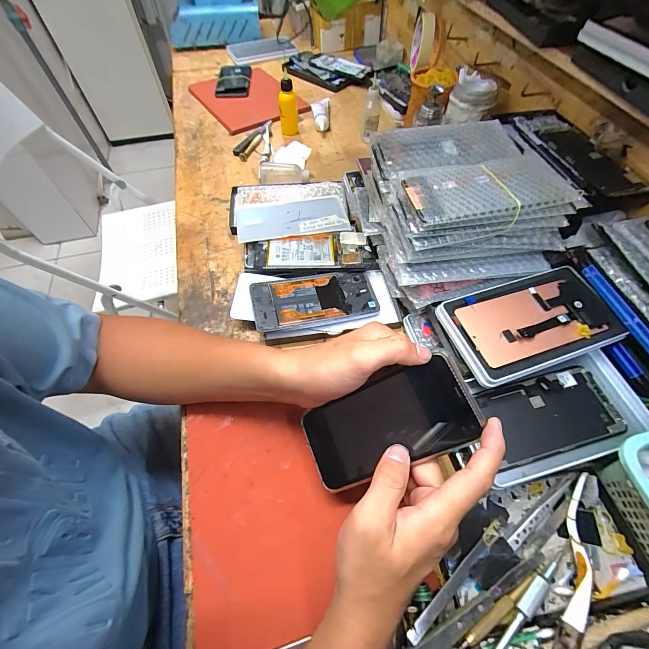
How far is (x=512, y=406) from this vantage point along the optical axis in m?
0.324

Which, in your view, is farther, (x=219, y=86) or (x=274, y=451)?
(x=219, y=86)

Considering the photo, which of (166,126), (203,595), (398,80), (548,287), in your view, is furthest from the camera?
(166,126)

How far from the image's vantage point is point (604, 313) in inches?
13.41

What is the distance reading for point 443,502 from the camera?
21.4 centimetres

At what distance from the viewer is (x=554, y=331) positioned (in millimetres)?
333

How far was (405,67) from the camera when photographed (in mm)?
718

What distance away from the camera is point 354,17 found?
0.800 meters

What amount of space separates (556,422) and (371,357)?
0.223 meters

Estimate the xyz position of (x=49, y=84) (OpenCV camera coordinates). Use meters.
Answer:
(-1.052, -0.919, 1.208)

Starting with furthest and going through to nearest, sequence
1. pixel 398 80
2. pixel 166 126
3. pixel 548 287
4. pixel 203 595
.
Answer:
pixel 166 126
pixel 398 80
pixel 548 287
pixel 203 595

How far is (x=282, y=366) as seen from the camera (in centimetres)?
27.0

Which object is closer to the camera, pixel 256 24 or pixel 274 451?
pixel 274 451

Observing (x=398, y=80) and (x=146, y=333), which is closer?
(x=146, y=333)

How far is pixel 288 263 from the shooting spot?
17.08 inches

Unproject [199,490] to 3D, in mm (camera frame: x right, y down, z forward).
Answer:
(-121, 161, 306)

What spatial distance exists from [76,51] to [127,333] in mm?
1646

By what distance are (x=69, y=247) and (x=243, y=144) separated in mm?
1124

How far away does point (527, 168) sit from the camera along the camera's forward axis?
351 millimetres

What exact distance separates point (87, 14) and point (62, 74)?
240mm

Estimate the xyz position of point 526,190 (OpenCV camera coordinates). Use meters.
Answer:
(0.214, -0.142, 0.333)

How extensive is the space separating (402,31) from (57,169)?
52.25 inches

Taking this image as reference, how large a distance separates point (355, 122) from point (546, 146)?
15.61 inches
